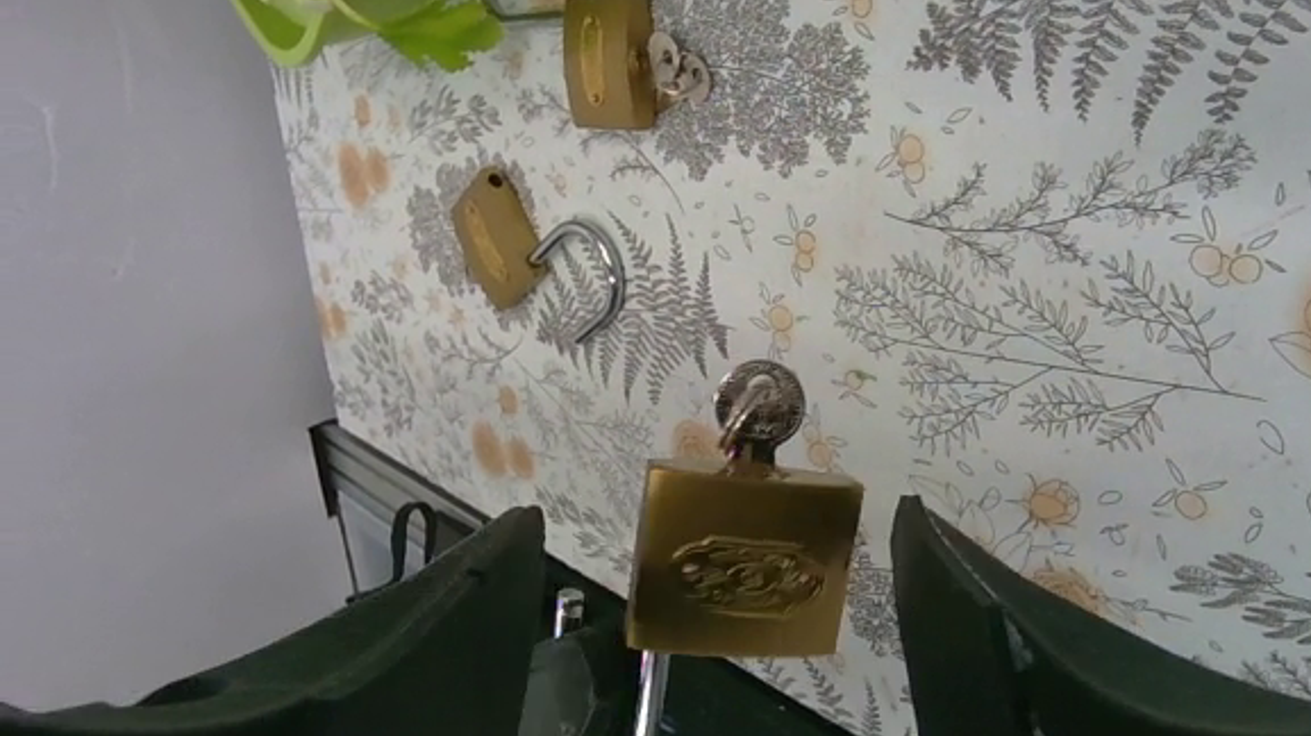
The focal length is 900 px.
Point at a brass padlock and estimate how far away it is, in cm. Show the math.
Location: (744, 537)
Edge pixels: (727, 656), (774, 364)
Span in the image = sqrt((774 - 727)^2 + (656 - 364)^2) = 296 px
Real span: about 4.9 cm
Distance from the camera = focal length * real span / span in the image = 900 * 4.9 / 296 = 14.9 cm
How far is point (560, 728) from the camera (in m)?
0.156
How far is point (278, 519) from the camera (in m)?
0.824
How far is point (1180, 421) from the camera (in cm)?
27.3
